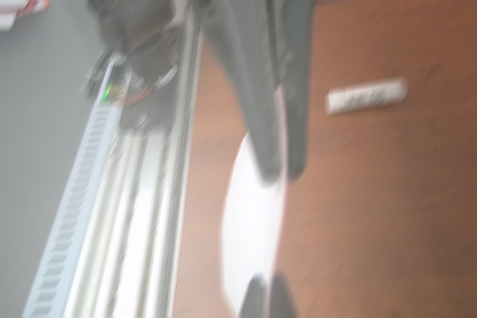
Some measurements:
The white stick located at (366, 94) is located 34 cm from the end effector's fingertips.
